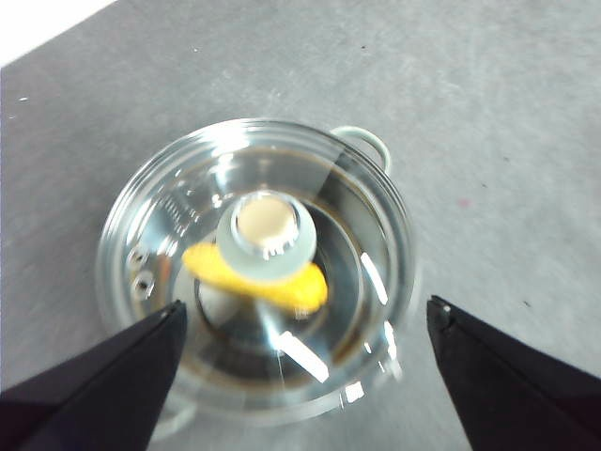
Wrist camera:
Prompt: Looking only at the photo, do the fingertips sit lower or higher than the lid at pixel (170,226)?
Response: Lower.

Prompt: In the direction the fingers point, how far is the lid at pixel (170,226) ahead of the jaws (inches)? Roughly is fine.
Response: 9

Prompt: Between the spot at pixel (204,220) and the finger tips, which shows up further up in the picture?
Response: The spot at pixel (204,220).

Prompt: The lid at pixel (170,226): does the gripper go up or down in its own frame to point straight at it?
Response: down

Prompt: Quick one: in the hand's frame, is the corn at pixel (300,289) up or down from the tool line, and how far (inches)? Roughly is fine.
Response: down by 4

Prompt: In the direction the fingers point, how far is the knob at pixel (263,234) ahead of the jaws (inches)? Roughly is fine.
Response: 6

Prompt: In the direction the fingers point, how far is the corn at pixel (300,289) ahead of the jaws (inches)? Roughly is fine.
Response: 8

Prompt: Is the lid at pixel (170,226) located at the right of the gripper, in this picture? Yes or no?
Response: No.

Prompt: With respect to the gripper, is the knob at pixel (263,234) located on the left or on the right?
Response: left

